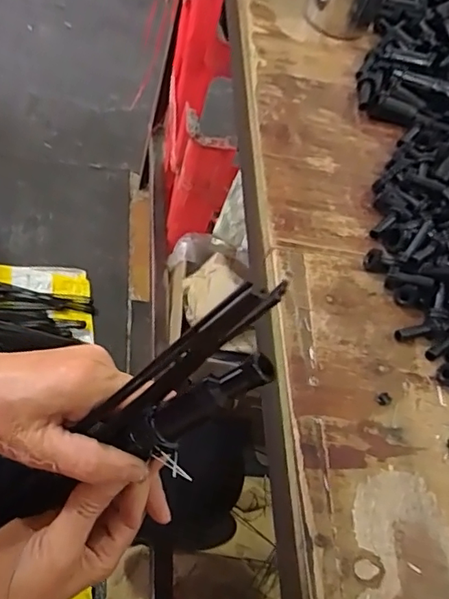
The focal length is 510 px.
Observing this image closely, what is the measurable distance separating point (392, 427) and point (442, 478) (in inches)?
2.04

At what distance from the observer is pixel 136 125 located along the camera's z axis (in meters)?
1.613

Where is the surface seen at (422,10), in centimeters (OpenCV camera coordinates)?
(20.6, -30.4, 74.5)

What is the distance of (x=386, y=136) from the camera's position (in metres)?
0.628

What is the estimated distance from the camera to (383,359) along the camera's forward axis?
464mm

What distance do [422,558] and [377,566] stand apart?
37 mm

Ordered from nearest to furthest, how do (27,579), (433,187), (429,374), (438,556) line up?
(27,579)
(438,556)
(429,374)
(433,187)

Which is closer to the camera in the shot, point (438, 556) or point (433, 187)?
point (438, 556)

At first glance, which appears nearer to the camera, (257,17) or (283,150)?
(283,150)

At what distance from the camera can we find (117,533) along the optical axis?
0.270m

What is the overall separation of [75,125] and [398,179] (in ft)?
4.001

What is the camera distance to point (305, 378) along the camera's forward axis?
1.406 feet

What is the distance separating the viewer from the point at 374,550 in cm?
36.0

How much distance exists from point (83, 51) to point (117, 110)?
0.259 meters

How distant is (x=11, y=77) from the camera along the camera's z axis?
1.588m

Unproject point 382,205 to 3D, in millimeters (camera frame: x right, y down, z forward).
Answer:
(138, -74, 564)

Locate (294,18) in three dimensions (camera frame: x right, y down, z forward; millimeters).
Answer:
(62, -297, 707)

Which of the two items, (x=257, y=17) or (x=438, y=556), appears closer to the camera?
(x=438, y=556)

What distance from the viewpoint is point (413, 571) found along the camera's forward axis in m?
0.361

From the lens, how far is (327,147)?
598 millimetres

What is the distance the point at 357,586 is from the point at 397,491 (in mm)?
83

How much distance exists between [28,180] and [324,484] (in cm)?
127.8

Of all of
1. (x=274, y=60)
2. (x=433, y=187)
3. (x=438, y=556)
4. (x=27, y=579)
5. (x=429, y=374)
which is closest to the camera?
(x=27, y=579)
